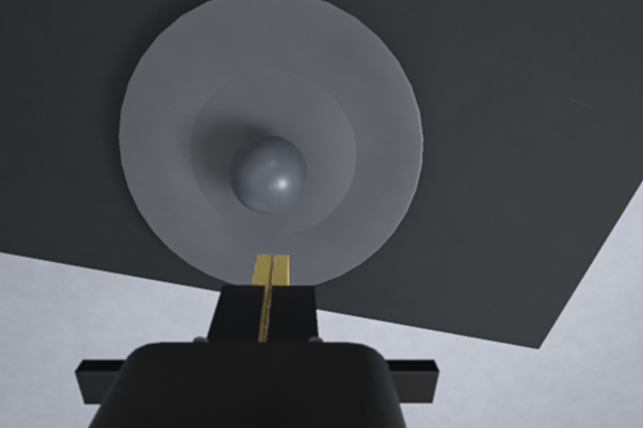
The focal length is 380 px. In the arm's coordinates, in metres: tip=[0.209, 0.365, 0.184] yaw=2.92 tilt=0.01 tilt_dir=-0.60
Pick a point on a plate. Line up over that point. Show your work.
Plate: at (291, 95)
Where the gripper would land: (281, 189)
Gap right in the picture ≈ 0.006 m
Gap up in the picture ≈ 0.064 m
Picture right, in the arm's axes = (cos(yaw), sin(yaw)) = (cos(2.92), sin(2.92)) = (-0.976, 0.220)
Picture up, in the arm's axes = (-sin(yaw), cos(yaw)) = (-0.220, -0.976)
Move = gap right * picture right + gap up * picture up = 0.006 * (-0.976, 0.220) + 0.064 * (-0.220, -0.976) = (-0.020, -0.061) m
Goal = tip + move = (0.209, 0.365) + (-0.020, -0.061) = (0.189, 0.304) m
Distance to move = sqrt((-0.020)^2 + (-0.061)^2) = 0.064 m
Lined up before the move (within 0.02 m)? 0.064 >= 0.02, so no
